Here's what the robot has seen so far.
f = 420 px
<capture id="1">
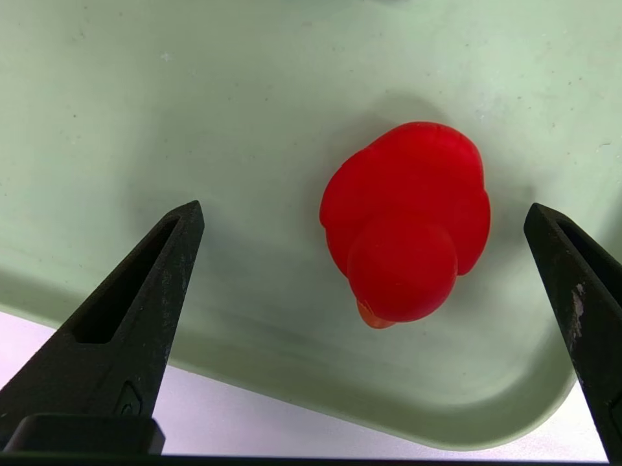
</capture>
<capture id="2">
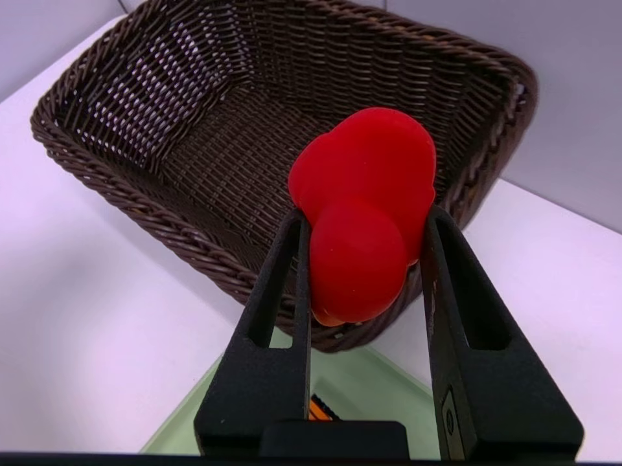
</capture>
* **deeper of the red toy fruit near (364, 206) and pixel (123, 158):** Pixel (123, 158)
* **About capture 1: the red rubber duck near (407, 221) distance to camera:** 0.098 m
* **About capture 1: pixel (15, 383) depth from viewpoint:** 0.065 m
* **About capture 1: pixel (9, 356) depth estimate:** 0.158 m
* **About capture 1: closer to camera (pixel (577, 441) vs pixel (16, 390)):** Pixel (16, 390)
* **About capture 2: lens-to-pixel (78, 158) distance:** 0.263 m
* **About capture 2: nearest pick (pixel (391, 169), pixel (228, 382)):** Pixel (228, 382)
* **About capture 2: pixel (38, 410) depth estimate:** 0.295 m
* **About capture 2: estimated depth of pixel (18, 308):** 0.340 m
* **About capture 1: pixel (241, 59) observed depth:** 0.123 m
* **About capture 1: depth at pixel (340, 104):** 0.124 m
